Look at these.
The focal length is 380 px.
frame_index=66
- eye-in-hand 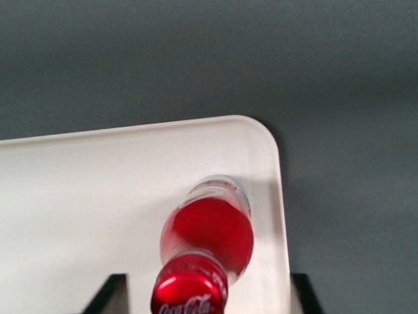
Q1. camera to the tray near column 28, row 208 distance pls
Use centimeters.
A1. ~32.2 centimetres

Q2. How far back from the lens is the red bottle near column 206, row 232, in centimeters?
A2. ~18.1 centimetres

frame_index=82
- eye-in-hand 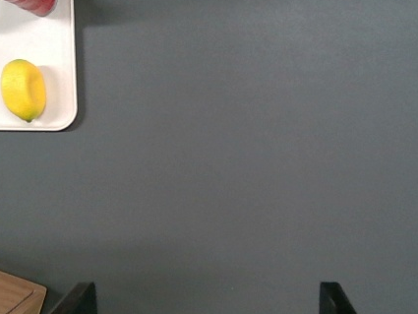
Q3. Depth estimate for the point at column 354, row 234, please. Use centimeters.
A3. ~57.2 centimetres

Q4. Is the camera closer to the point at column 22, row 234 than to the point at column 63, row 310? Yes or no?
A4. No

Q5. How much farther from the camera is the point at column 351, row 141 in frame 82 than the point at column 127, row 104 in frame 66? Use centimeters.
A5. 24.3 centimetres

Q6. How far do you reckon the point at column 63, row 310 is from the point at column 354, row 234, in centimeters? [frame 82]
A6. ~53.2 centimetres

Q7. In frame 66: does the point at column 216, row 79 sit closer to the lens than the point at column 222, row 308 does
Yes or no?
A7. No

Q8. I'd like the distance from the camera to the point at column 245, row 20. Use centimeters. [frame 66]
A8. ~30.5 centimetres

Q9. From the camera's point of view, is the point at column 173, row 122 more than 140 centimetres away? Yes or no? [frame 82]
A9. No

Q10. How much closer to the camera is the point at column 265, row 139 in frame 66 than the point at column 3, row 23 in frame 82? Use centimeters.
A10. 25.7 centimetres

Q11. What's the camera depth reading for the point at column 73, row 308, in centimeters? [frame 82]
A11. ~12.1 centimetres

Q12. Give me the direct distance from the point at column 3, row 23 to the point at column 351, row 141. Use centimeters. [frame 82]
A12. ~53.9 centimetres

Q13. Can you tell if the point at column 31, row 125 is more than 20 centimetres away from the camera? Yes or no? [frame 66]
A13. Yes

